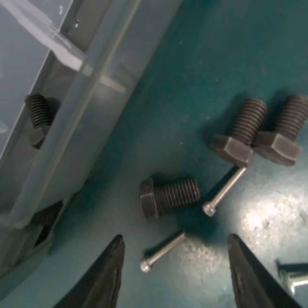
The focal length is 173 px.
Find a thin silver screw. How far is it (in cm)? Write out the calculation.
Position in the image: (162, 251)
Endpoints: (141, 269), (183, 231)
Span in pixels = sqrt((183 - 141)^2 + (269 - 231)^2) = 57 px
Physical span: about 3.7 cm
Distance from the camera = focal length * physical span / span in pixels = 173 * 3.7 / 57 = 11.2 cm
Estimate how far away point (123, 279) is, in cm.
12.2
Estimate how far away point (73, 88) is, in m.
0.064
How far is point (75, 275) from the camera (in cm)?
12.7
